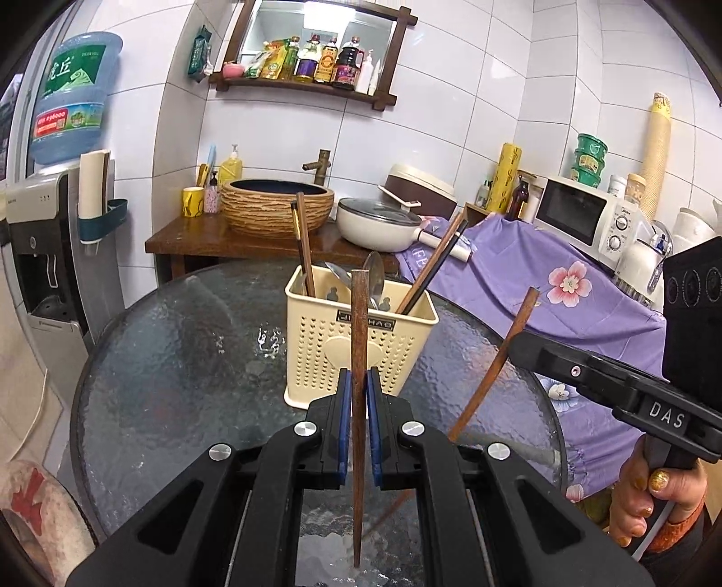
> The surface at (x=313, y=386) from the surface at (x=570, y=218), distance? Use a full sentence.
Between the surface at (x=313, y=386) and the surface at (x=570, y=218), the distance is 41.6 inches.
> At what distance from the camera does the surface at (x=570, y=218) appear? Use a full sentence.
Looking through the camera, the surface at (x=570, y=218) is about 30.9 inches away.
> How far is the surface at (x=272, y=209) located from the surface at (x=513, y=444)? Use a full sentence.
A string stretched from the surface at (x=272, y=209) to the surface at (x=513, y=444) would measure 29.9 inches.
